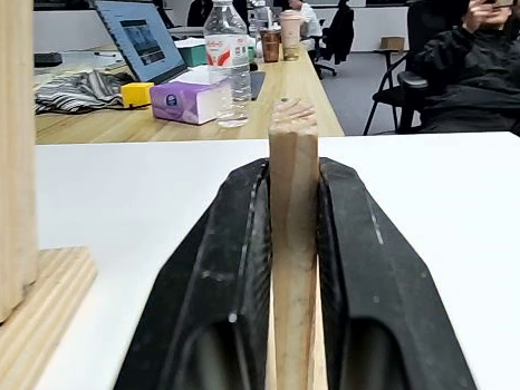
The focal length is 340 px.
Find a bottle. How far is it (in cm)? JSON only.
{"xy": [225, 28], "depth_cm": 54.9}
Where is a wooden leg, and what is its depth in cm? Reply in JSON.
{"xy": [292, 134], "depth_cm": 8.2}
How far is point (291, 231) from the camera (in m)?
0.090
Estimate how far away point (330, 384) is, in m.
0.061
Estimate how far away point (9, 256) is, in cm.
18.0
